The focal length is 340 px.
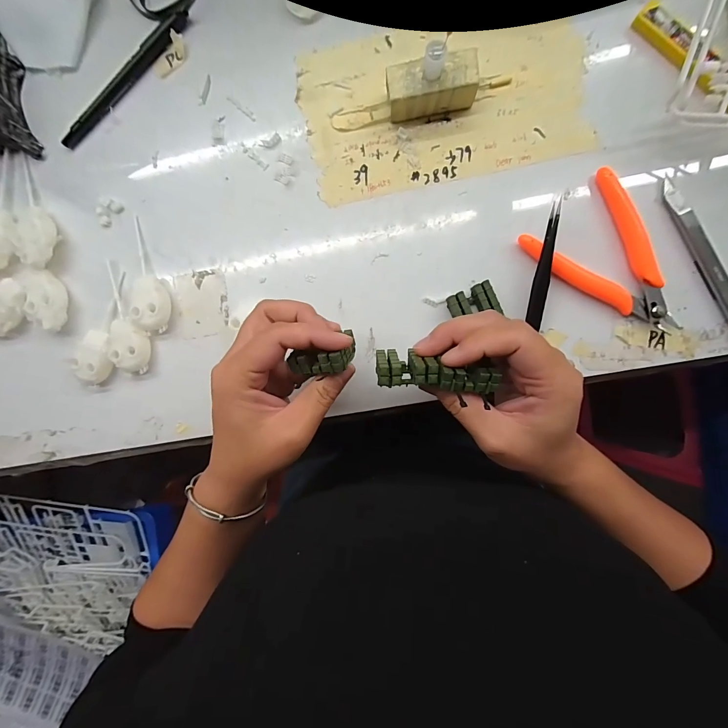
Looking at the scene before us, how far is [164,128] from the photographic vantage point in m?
0.283

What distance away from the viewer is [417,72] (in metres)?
0.240

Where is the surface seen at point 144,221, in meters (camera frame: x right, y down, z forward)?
(-0.186, -0.121, 0.291)

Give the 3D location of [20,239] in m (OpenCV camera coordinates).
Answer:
(-0.282, -0.102, 0.282)

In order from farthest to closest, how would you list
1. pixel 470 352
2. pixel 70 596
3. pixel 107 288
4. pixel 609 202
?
pixel 70 596 → pixel 107 288 → pixel 609 202 → pixel 470 352

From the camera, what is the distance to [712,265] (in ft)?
0.803

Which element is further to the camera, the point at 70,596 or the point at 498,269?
the point at 70,596

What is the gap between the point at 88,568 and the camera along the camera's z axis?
490 mm

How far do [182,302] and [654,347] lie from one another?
1.230 ft

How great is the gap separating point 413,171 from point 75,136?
28.5 centimetres

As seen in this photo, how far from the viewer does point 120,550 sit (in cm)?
48.2

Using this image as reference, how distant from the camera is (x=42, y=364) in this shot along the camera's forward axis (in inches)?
11.99

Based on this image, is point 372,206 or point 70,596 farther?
point 70,596

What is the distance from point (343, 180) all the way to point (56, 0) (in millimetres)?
268

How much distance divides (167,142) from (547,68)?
303 mm

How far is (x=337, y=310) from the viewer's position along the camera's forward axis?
0.917 feet

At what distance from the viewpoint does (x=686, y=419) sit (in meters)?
0.580

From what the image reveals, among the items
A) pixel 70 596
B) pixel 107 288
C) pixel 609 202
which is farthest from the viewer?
pixel 70 596

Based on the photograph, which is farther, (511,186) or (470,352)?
(511,186)

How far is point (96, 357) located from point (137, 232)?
0.110m

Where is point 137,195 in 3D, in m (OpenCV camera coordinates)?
(-0.189, -0.140, 0.287)

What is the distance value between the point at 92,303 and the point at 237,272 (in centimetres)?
12.9

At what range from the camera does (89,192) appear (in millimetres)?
293
